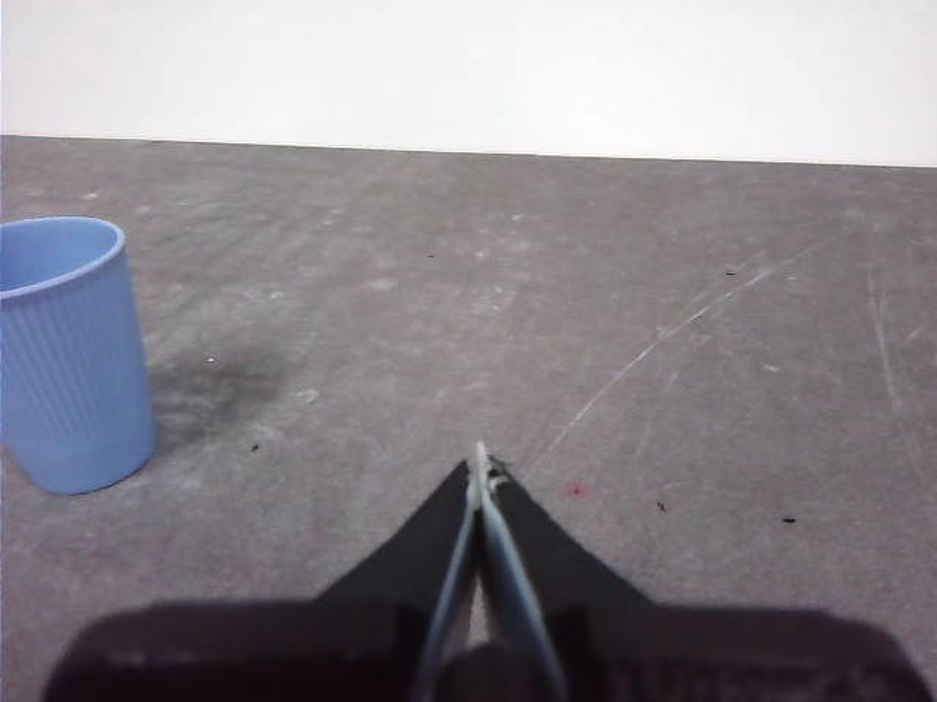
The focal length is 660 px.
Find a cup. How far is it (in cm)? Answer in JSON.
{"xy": [76, 405], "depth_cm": 27.6}
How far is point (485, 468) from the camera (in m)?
0.124
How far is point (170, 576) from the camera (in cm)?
26.2
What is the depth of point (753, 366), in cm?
37.7
